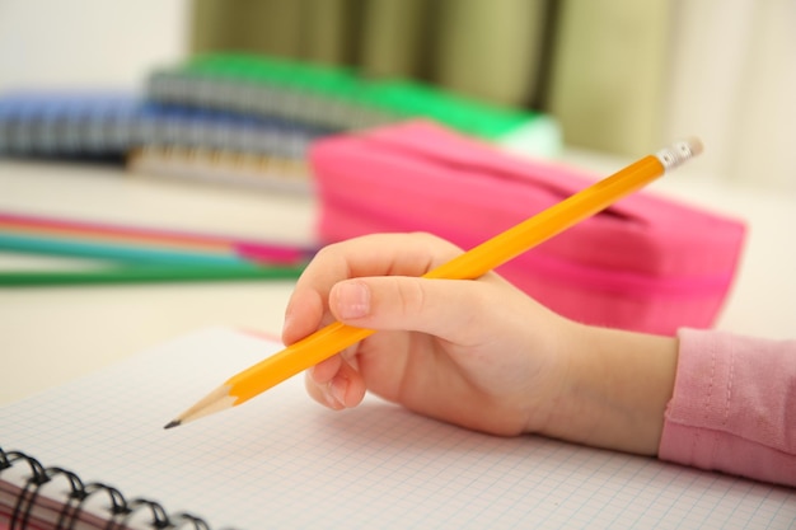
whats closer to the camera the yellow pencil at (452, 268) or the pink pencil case The yellow pencil.
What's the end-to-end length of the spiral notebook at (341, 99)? Approximately 0.226 metres.
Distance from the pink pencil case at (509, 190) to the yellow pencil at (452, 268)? Approximately 0.144 metres.
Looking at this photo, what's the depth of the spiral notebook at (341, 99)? Approximately 0.836 metres.
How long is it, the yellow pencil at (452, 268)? Approximately 0.180 metres.
